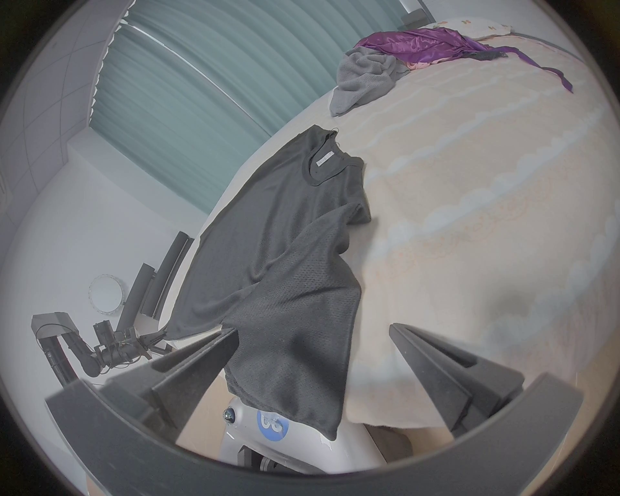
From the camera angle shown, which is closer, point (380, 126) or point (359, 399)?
point (359, 399)

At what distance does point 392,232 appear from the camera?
0.112 metres

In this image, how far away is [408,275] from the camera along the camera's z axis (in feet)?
0.295

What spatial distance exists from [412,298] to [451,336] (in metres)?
0.029

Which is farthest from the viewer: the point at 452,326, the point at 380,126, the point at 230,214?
the point at 230,214

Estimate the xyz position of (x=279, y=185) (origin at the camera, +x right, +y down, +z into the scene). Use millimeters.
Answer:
(-58, -119, 306)

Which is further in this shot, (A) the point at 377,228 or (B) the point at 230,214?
(B) the point at 230,214

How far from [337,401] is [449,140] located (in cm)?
22.5

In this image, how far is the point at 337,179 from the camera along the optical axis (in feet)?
0.573

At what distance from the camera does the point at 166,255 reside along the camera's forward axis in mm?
1798

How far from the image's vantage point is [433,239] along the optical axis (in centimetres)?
9.0

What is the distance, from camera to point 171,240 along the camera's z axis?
1891 mm

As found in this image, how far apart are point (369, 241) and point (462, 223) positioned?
0.065 meters

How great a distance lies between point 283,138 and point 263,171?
0.350m

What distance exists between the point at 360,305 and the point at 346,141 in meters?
0.246

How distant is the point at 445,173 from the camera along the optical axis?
10.2 cm

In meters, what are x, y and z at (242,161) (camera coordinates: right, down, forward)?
(-0.769, -0.995, 1.714)

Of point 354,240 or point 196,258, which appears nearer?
point 354,240

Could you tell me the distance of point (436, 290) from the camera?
76mm

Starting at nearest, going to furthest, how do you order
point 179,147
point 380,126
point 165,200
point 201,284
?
point 380,126 → point 201,284 → point 179,147 → point 165,200

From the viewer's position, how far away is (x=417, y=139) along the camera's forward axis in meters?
0.139

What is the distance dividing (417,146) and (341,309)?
0.554 ft

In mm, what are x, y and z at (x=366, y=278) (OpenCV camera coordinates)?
(38, 20, 107)
